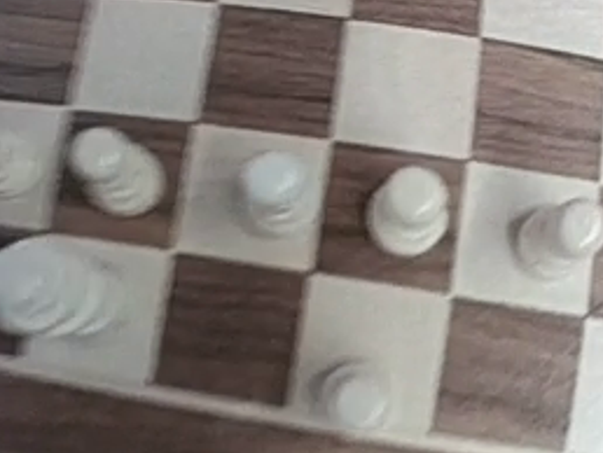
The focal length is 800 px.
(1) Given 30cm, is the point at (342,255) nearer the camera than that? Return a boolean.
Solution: true
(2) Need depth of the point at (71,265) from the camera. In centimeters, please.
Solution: 13.6
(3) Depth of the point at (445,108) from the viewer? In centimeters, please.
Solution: 17.7
